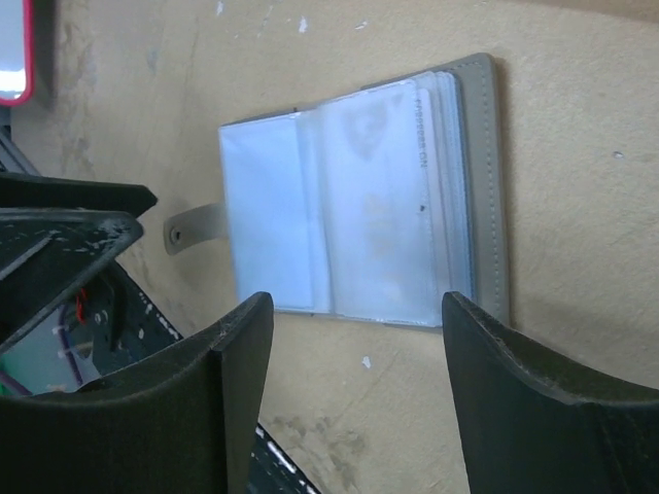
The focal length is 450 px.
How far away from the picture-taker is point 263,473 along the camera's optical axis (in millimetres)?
286

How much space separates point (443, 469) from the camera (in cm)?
19.1

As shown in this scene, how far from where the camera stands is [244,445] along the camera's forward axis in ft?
0.365

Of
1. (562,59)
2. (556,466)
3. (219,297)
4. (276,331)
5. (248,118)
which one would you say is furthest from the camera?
(219,297)

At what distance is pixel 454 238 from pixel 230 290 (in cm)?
17.0

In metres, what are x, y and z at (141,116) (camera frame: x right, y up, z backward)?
(-0.137, 0.096, -0.339)

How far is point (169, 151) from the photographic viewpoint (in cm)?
31.8

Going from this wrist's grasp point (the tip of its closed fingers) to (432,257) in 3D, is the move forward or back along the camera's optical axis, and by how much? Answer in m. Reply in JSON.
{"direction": "forward", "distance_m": 0.019}

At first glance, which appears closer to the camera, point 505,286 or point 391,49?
point 505,286

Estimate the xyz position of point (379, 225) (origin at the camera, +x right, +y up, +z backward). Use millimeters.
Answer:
(21, 9, -182)

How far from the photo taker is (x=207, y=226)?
10.38 inches

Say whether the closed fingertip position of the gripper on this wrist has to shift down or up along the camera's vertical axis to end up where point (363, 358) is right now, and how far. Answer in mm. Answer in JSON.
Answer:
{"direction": "down", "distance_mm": 37}

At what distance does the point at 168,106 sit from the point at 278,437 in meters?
0.229

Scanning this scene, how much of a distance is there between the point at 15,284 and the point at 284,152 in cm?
12.9

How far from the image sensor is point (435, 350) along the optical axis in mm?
187

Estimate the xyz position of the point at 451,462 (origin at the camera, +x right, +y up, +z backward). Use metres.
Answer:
(0.053, -0.093, -0.188)

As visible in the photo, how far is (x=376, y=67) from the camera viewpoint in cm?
18.8

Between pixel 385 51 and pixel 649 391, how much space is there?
15.8 centimetres

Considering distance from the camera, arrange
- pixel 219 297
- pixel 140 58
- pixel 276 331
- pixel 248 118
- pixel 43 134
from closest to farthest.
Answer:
pixel 248 118, pixel 276 331, pixel 219 297, pixel 140 58, pixel 43 134

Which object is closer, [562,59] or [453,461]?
[562,59]

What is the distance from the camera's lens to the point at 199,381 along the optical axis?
0.267 ft

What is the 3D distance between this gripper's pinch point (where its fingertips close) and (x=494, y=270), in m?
0.052

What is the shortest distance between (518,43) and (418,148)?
0.048 meters

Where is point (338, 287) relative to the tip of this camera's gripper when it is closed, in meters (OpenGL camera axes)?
(-0.005, -0.001, -0.053)

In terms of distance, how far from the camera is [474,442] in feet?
0.338

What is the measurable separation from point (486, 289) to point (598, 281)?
0.121 ft

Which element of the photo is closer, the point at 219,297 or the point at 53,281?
the point at 53,281
